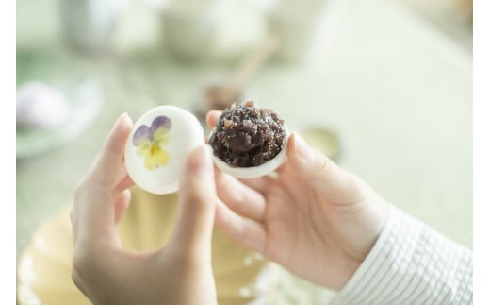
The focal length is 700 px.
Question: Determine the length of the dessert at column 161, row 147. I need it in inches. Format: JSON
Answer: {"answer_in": 1.9}

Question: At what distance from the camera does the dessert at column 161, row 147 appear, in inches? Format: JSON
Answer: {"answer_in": 14.9}

